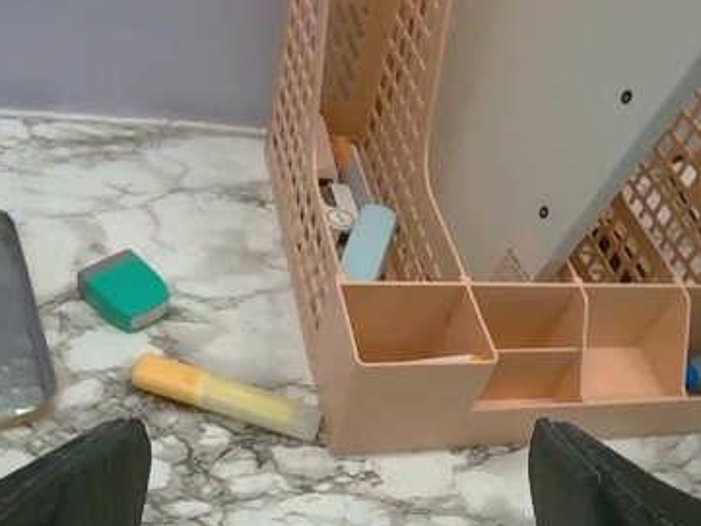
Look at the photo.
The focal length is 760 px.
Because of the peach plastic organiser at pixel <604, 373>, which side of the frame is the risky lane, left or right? Right
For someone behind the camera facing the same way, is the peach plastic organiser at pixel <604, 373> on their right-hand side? Yes
